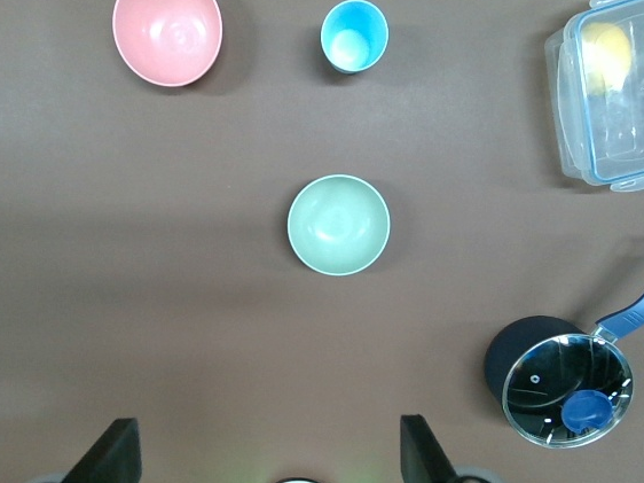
1. Before I do anything, I need to know how wide the green bowl located at x=339, y=215 is. [centimetres]
around 14.1 cm
2. What's the range from the camera to the green bowl located at x=339, y=215 in centimetres?
around 63.4 cm
